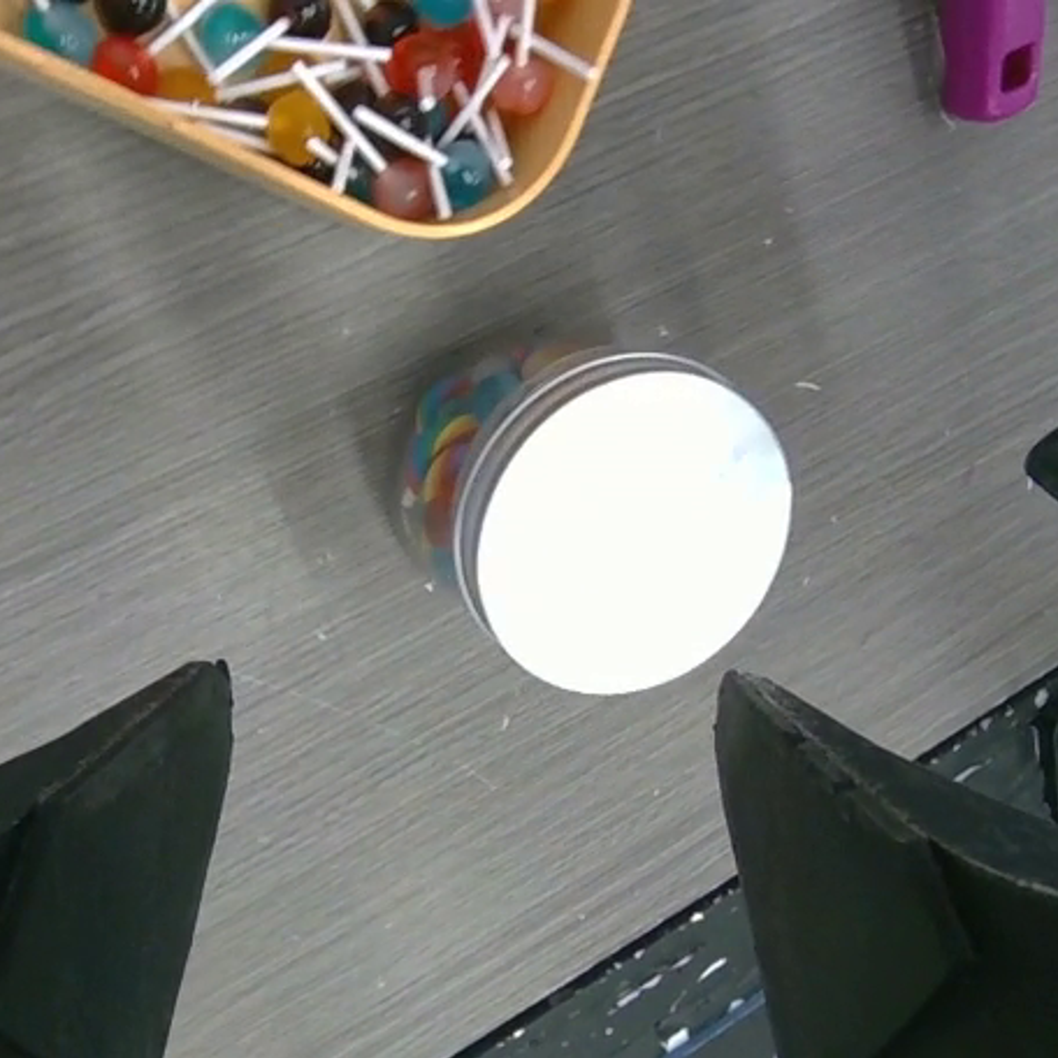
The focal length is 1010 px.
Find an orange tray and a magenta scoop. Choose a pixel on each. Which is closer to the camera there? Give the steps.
Orange tray: pixel (479, 221), depth ~ 22.5 cm
Magenta scoop: pixel (989, 52), depth ~ 29.4 cm
Compare the depths: 22.5 < 29.4
Answer: orange tray
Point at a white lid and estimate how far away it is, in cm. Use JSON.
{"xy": [634, 525], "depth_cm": 23.7}
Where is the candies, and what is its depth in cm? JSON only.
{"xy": [444, 444], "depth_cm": 25.8}
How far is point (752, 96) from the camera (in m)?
0.29
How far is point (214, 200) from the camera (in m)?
0.24
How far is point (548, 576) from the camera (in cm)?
23.2
